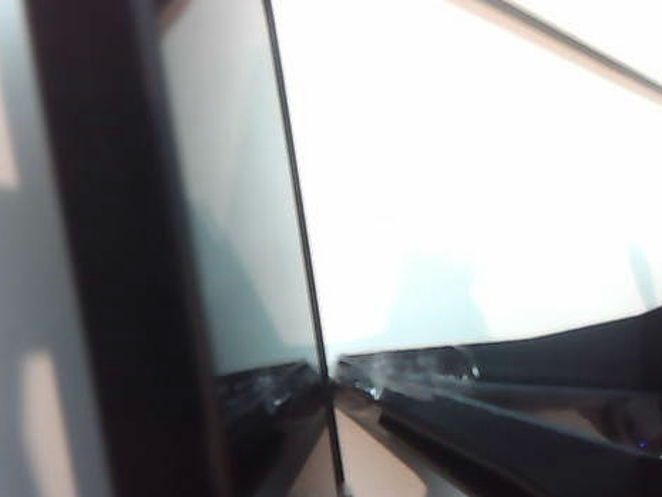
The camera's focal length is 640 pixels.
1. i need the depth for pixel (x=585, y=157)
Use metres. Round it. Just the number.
0.24
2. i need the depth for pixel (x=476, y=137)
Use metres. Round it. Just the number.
0.19
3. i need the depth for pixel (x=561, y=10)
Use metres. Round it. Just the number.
0.21
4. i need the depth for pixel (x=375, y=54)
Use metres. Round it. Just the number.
0.16
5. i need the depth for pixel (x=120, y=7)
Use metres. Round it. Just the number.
0.09
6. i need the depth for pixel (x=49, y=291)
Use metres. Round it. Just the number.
0.10
